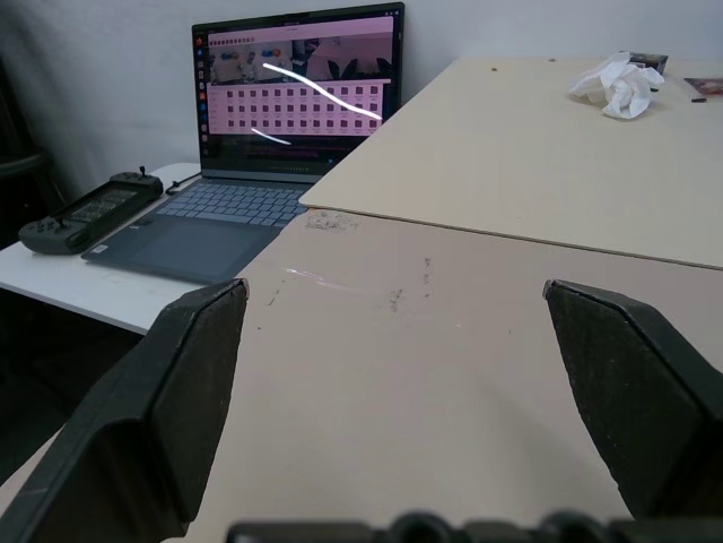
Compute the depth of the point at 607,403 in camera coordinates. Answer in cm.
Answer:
8.0 centimeters
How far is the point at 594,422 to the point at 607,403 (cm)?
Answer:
0.7 centimeters
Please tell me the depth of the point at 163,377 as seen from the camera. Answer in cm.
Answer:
6.3 centimeters
